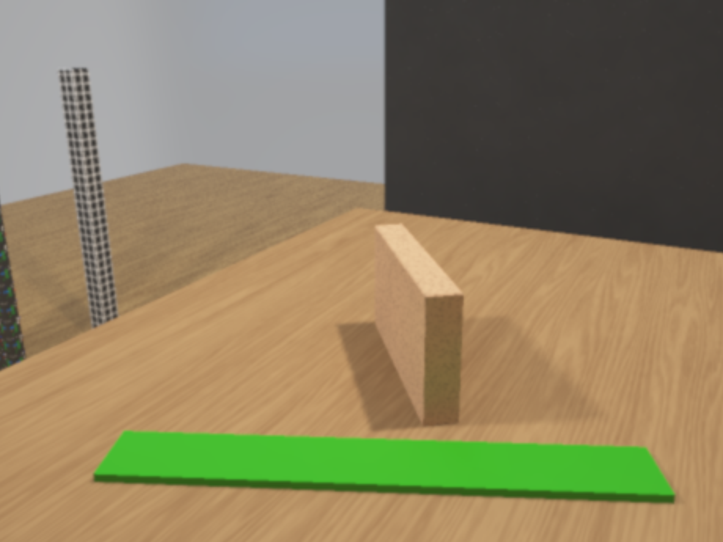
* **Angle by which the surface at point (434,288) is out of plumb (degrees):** 88
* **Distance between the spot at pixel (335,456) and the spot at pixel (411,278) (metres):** 0.094
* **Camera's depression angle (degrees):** 20
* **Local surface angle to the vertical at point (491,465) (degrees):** 90
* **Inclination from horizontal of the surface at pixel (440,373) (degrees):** 90
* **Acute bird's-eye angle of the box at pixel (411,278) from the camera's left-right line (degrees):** 80
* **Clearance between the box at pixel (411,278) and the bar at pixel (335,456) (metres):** 0.017
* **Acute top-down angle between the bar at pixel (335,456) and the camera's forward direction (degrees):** 87
